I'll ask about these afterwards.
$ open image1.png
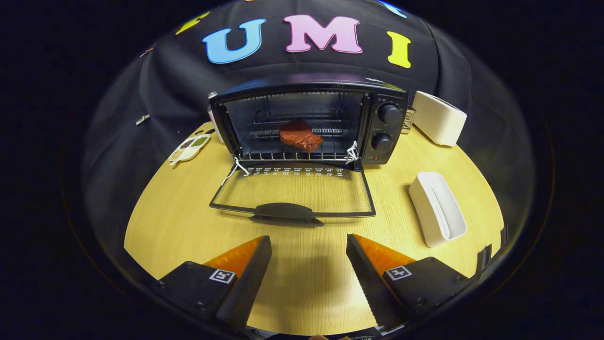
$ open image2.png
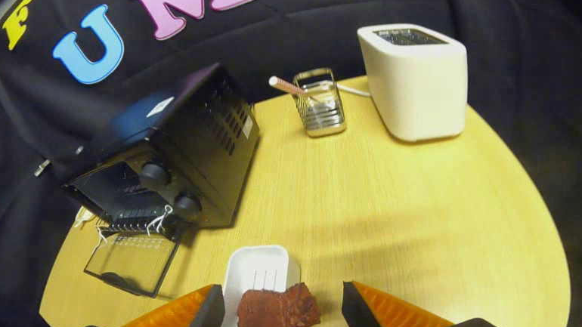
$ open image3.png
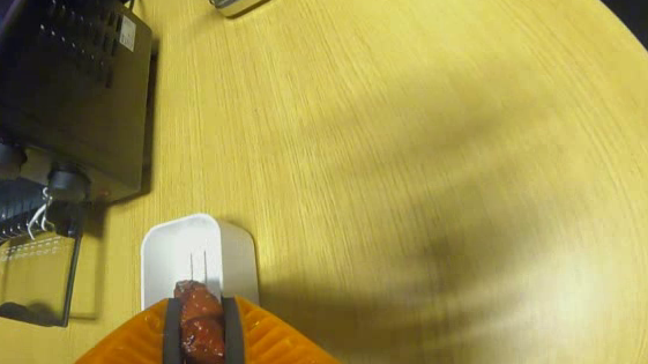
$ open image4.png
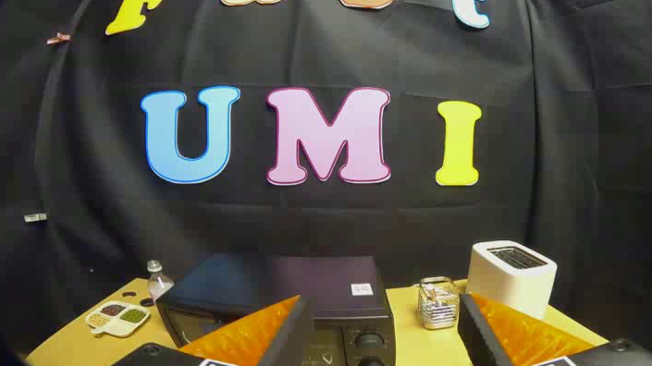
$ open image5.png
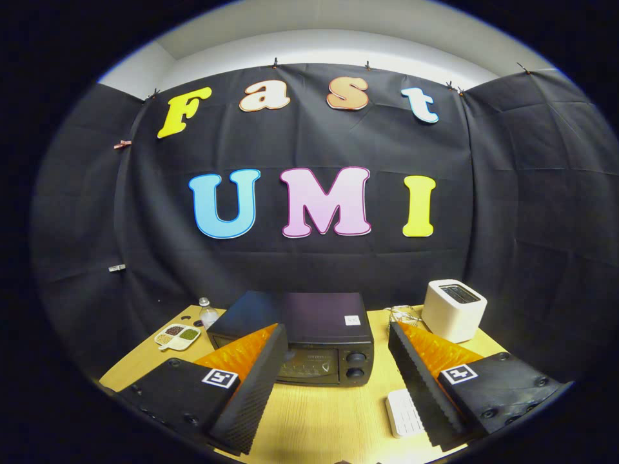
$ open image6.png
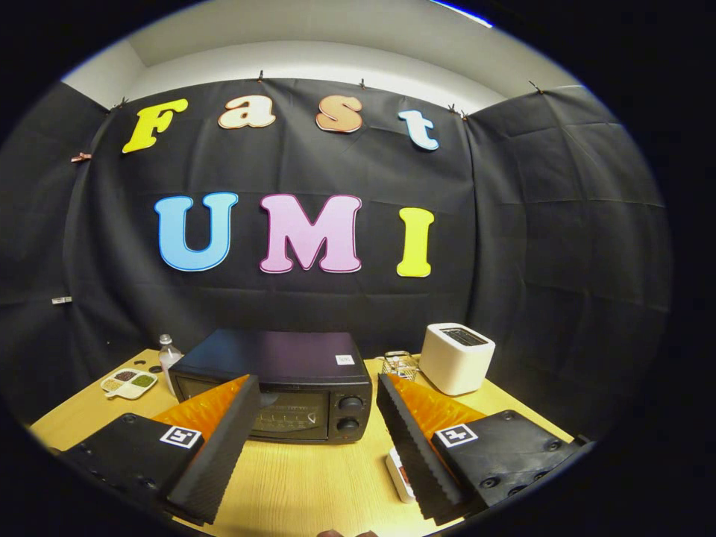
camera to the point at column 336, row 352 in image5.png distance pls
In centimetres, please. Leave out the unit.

31.8

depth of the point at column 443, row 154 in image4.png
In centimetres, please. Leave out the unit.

89.2

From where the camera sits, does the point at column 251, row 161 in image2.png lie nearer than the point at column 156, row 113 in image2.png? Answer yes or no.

no

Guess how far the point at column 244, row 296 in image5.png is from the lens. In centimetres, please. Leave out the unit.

52.4

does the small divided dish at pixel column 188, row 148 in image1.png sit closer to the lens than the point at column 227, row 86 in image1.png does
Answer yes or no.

yes

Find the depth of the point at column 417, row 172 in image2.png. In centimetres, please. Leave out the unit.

30.7

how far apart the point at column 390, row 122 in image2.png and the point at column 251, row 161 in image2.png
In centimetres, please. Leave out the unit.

25.8

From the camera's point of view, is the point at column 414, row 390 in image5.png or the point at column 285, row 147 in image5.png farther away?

point at column 285, row 147 in image5.png

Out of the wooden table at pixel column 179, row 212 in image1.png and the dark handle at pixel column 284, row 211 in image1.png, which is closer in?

dark handle

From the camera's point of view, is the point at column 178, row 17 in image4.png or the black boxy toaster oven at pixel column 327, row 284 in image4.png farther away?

point at column 178, row 17 in image4.png

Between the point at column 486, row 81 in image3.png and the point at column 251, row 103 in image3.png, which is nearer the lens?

point at column 486, row 81 in image3.png

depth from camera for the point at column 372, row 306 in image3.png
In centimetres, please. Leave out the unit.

21.9

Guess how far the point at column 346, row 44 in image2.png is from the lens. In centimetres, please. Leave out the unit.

63.4

